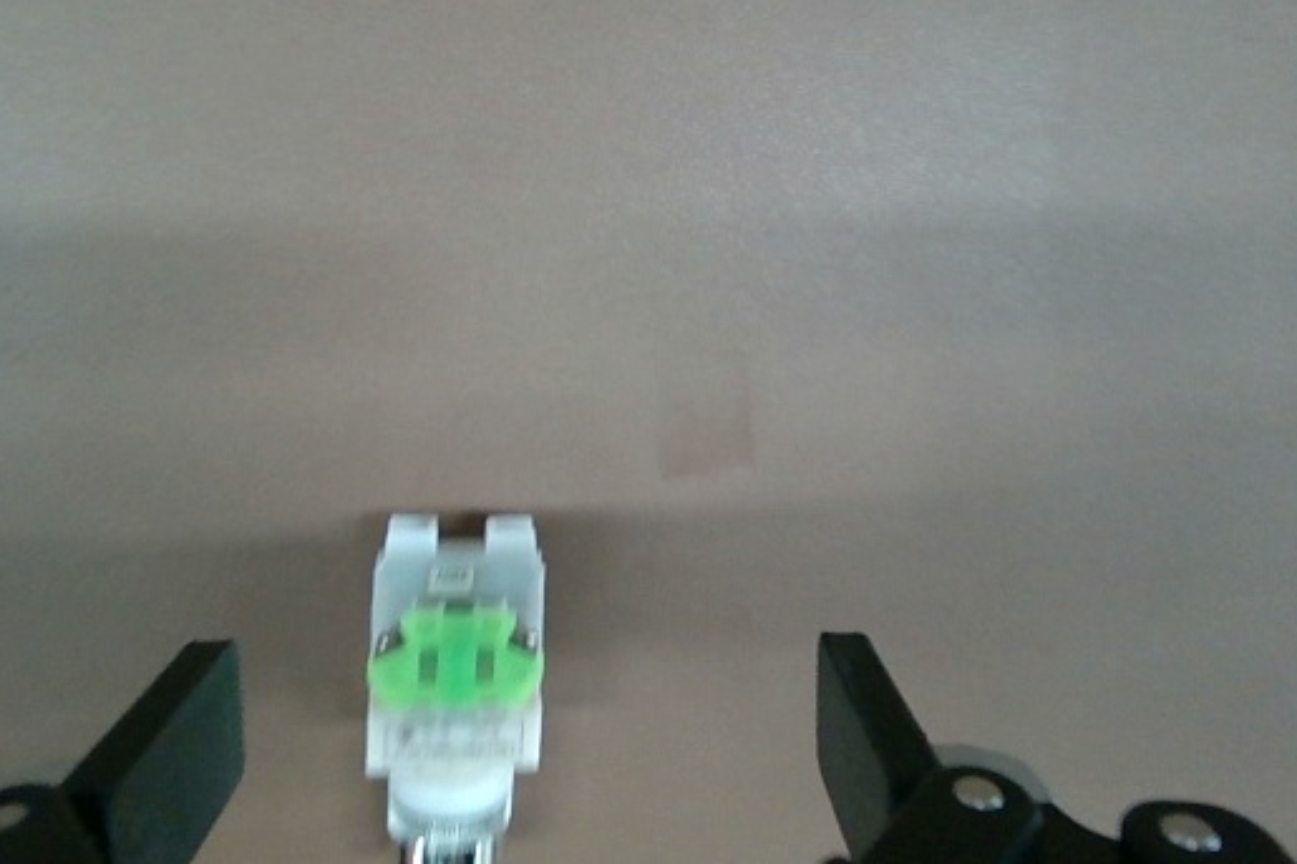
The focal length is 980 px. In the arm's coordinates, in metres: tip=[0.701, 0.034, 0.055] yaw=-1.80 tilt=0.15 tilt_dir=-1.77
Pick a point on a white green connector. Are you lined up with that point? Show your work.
White green connector: pixel (449, 681)
Going straight down, the gripper lands at: (515, 553)
Error right in the image ≈ -0.015 m
Error up in the image ≈ -0.024 m
Image right, in the arm's axes = (cos(yaw), sin(yaw)) = (cos(-1.80), sin(-1.80)) = (-0.227, -0.974)
Image up, in the arm's axes = (-sin(yaw), cos(yaw)) = (0.974, -0.227)
Move = error right × image right + error up × image up = -0.015 × (-0.227, -0.974) + (-0.024) × (0.974, -0.227) = (-0.020, 0.020) m
New position = tip + move = (0.701, 0.034) + (-0.020, 0.020) = (0.681, 0.054) m
Length of the move = √((-0.020)² + 0.020²) = 0.028 m
Lined up (within 0.02 m)? 0.028 ≥ 0.02, so no
